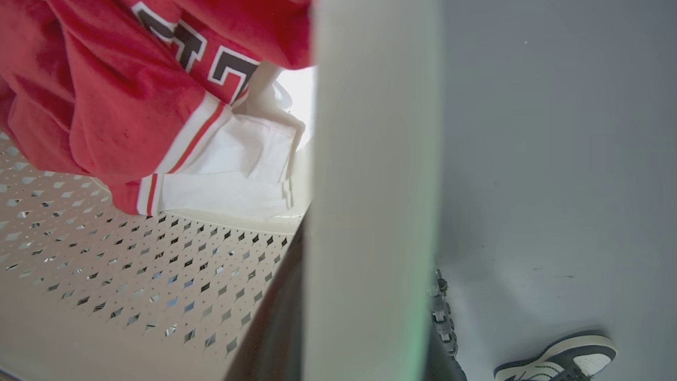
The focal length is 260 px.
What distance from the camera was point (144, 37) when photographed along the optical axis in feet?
0.53

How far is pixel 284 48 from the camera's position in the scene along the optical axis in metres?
0.16

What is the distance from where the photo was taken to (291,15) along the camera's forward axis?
6.06 inches

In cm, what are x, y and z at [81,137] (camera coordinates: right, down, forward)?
(-18.8, -3.9, 18.6)

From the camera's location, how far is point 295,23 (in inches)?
6.12

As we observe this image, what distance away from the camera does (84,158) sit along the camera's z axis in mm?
193

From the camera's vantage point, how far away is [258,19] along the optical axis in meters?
0.15

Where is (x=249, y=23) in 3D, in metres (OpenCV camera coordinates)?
(-0.050, -0.095, 0.149)

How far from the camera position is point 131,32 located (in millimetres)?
161

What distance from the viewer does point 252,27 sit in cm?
14.9

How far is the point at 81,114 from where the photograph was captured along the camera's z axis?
17.7 centimetres

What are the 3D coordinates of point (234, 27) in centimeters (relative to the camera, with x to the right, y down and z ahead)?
(-5.8, -9.2, 14.7)
